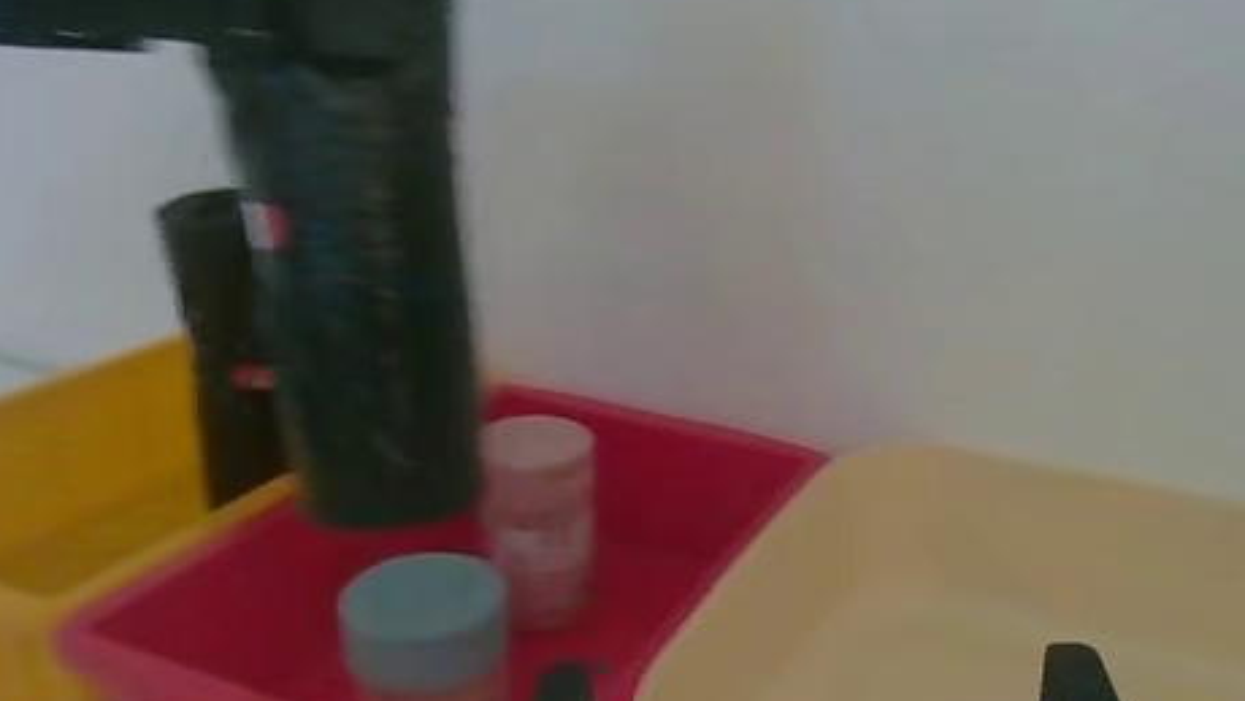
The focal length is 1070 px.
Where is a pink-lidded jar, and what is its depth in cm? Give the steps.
Location: (539, 458)
Opposite edges: (538, 415), (538, 629)
Apparent size = 629 - 415 = 214 px
Actual size ≈ 9.0 cm
Distance from the camera = focal length × actual size / apparent size = 1070 × 9.0 / 214 = 45.0 cm
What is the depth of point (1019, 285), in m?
0.435
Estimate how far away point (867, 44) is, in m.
0.419
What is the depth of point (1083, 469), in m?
0.450
